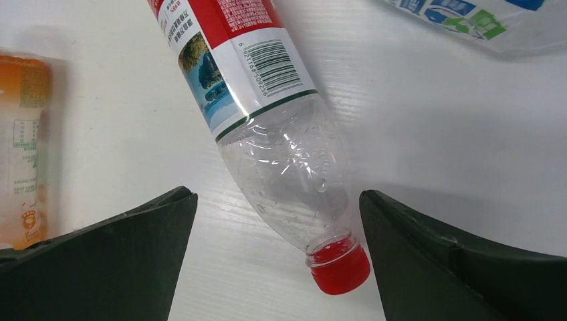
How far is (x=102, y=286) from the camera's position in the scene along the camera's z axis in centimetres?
7.3

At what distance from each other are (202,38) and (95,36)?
146mm

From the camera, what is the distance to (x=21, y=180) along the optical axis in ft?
0.738

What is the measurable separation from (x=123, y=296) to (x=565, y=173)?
0.216 m

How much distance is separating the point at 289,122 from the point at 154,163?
134 millimetres

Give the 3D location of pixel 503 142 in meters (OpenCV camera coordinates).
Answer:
(0.126, -0.009, 0.162)

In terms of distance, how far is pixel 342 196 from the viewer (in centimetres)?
15.6

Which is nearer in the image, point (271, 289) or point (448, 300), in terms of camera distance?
point (448, 300)

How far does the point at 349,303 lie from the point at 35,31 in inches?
13.11

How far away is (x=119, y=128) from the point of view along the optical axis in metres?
0.231

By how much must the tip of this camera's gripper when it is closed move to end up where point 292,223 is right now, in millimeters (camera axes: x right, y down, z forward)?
(8, 15, 2)

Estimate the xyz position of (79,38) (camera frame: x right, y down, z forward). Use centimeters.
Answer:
(-16.4, -9.8, 23.2)

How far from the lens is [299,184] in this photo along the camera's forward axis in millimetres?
146

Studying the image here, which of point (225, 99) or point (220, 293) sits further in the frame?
point (220, 293)

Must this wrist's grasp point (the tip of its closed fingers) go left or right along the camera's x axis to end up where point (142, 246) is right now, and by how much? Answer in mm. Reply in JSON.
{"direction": "left", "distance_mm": 43}

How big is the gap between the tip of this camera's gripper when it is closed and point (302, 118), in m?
0.041

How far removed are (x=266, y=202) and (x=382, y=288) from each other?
6.7 cm

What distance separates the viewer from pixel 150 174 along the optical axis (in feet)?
0.746

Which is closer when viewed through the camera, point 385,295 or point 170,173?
point 385,295

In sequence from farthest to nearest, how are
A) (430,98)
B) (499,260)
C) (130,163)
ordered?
(130,163) > (430,98) > (499,260)

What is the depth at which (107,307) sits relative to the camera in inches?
2.98

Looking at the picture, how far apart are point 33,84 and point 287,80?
0.687ft

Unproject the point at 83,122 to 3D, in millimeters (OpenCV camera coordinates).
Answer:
(-167, -31, 240)

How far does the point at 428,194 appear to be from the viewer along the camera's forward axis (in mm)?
175

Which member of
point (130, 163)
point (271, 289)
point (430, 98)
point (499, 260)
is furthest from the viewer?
point (130, 163)

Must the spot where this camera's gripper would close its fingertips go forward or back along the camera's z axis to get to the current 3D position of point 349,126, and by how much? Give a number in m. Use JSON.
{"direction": "forward", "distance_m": 0.034}

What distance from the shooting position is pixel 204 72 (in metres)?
0.143
